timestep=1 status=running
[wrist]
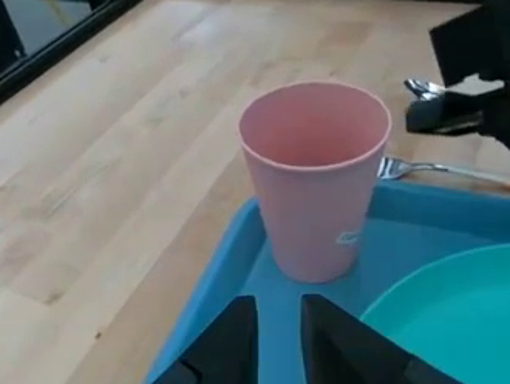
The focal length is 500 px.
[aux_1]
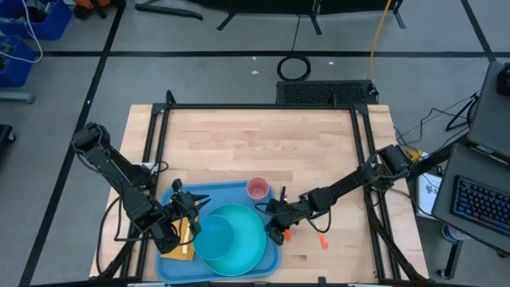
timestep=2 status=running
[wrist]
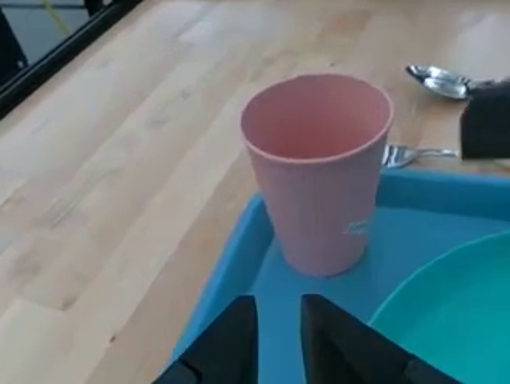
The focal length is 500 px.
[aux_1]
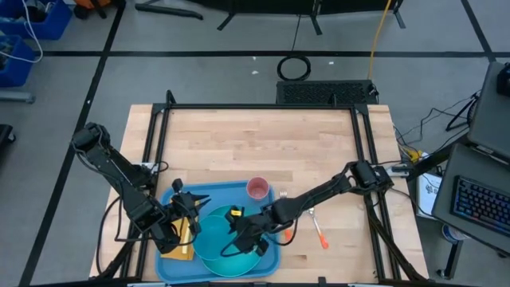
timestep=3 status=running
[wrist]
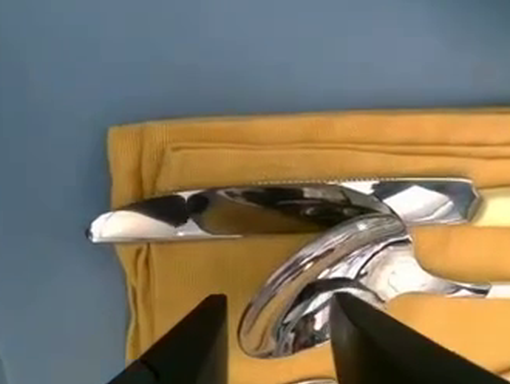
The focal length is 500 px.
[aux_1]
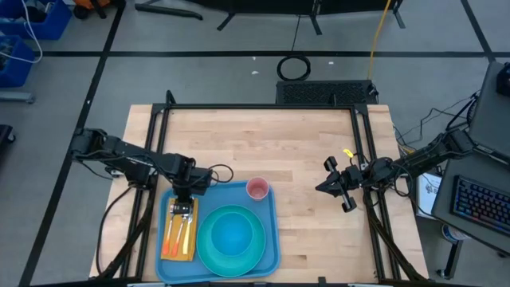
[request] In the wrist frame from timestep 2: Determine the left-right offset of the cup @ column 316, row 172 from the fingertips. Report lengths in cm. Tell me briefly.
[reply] Just about 3.3 cm right.
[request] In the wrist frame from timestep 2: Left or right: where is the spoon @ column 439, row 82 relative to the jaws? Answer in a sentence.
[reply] I'm going with right.
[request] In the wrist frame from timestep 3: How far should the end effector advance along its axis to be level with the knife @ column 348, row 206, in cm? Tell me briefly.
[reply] About 1.2 cm.
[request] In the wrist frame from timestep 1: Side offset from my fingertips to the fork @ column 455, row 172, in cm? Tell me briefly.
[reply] 16.2 cm right, more or less.
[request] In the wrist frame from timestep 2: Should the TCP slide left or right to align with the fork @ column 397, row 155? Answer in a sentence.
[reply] It's right for the fork @ column 397, row 155.
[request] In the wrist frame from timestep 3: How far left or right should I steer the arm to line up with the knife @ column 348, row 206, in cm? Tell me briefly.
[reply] Estimate: 1.7 cm right.
